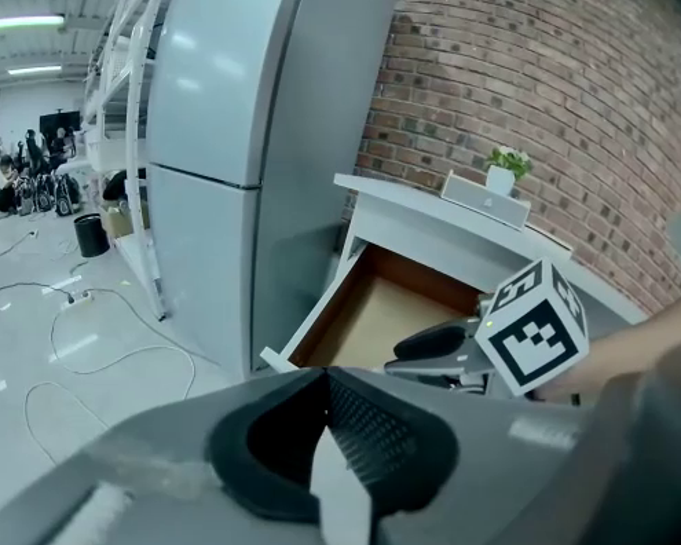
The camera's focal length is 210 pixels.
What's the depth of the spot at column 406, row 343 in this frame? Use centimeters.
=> It's about 24.9 centimeters away.
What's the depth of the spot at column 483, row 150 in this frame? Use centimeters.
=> It's about 58.8 centimeters away.
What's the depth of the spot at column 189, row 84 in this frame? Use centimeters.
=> It's about 27.4 centimeters away.
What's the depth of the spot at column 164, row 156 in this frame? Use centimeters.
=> It's about 38.2 centimeters away.
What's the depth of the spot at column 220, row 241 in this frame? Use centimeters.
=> It's about 39.7 centimeters away.
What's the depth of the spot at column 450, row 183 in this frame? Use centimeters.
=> It's about 50.4 centimeters away.
